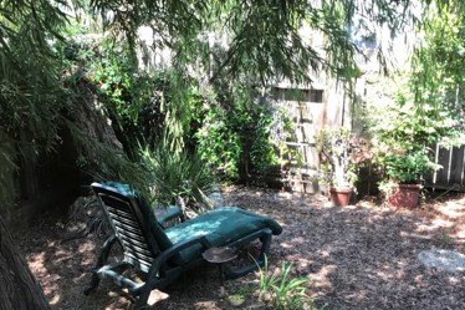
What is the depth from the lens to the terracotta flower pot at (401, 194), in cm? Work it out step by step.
Edge pixels: (386, 195), (420, 195)
Actual size parallel to the image plane ≈ 38.9 cm
Apparent size = 420 − 386 = 34 px
Focal length ≈ 520 px
Depth = focal length × actual size ÷ apparent size = 520 × 38.9 ÷ 34 = 594.9 cm
